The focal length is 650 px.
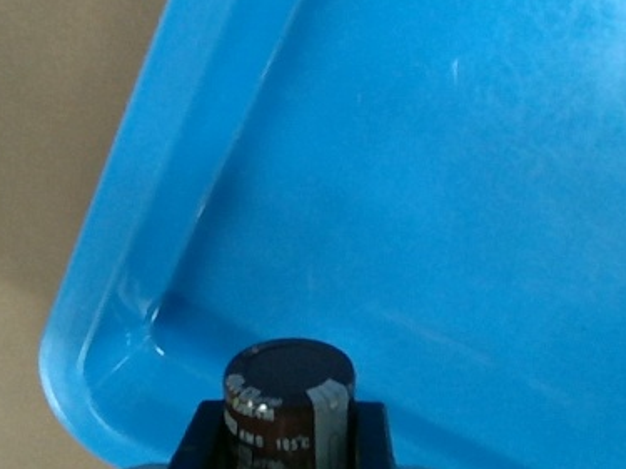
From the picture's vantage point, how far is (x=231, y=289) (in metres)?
0.203

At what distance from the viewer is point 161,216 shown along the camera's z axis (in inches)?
6.79

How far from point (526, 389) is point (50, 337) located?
14.5 centimetres

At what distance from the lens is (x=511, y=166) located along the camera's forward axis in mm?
174

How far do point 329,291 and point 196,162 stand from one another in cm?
5.8

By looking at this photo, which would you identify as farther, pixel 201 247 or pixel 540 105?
pixel 201 247

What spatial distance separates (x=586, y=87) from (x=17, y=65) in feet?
0.517

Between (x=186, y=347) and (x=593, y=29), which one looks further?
(x=186, y=347)

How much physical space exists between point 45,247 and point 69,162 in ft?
0.106

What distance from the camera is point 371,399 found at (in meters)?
0.214

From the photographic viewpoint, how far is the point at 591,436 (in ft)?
0.686

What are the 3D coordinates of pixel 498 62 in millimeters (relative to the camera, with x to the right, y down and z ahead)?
(48, -44, 164)

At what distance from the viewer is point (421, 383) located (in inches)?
8.22

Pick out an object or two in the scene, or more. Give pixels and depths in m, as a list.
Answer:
- dark brown electrolytic capacitor (287, 453): 0.137 m

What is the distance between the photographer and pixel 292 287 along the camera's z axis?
0.199 m

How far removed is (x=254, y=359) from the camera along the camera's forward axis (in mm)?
149

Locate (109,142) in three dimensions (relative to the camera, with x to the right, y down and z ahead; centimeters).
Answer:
(-6.0, -2.7, 19.2)

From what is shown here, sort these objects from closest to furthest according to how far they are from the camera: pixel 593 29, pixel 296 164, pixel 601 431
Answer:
pixel 593 29, pixel 296 164, pixel 601 431
